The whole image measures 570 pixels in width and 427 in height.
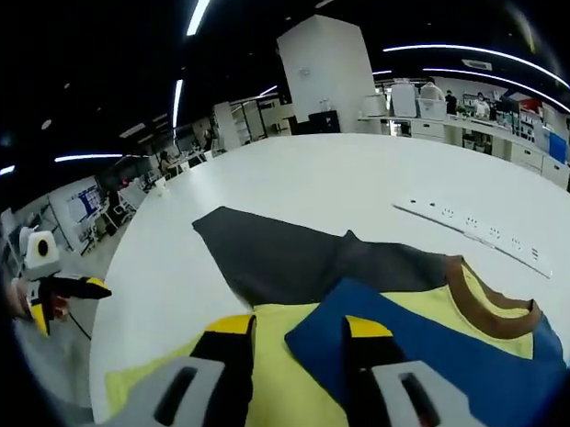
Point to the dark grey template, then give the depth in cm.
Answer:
(275, 258), 23.0 cm

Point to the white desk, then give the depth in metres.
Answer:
(293, 185), 0.436 metres

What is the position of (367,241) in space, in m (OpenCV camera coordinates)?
(0.095, 0.032, 0.209)

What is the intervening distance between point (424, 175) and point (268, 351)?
42.4cm

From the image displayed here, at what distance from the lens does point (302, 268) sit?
20.3 centimetres

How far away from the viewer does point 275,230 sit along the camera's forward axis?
286 millimetres

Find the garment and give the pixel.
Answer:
(422, 341)

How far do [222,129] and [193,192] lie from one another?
5211 millimetres

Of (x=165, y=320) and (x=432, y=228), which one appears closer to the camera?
(x=165, y=320)

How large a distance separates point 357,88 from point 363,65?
1.749 ft

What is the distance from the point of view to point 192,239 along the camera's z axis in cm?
33.3

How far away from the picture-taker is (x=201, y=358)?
0.059m

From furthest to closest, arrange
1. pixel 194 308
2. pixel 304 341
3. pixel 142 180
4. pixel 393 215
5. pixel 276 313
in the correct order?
pixel 142 180 > pixel 393 215 > pixel 194 308 > pixel 276 313 > pixel 304 341

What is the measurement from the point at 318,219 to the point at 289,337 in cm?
18.6

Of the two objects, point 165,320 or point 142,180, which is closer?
point 165,320

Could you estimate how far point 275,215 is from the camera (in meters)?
0.331

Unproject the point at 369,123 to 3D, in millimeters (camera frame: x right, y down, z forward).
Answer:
(1089, -1214, 2200)

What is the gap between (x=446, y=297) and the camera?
112 mm

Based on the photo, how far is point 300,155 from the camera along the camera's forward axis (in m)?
0.696

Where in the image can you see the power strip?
(473, 232)

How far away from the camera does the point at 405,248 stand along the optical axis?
17.8 cm
